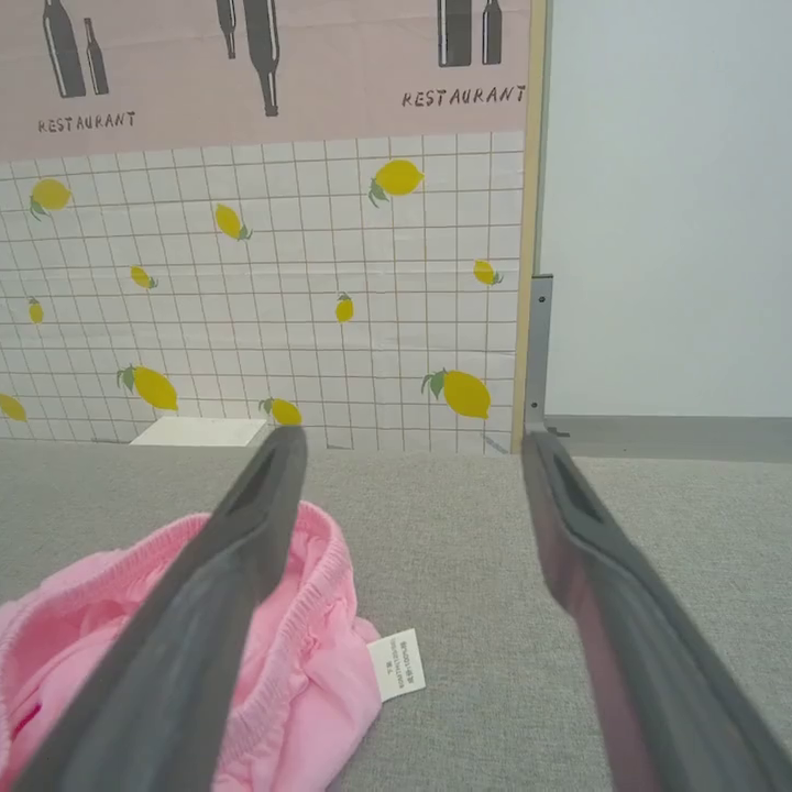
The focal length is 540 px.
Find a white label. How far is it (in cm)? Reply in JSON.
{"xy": [396, 658], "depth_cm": 25.2}
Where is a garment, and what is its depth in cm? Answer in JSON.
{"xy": [303, 711], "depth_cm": 21.2}
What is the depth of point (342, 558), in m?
0.27
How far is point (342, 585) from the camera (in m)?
0.27
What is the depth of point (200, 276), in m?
0.91
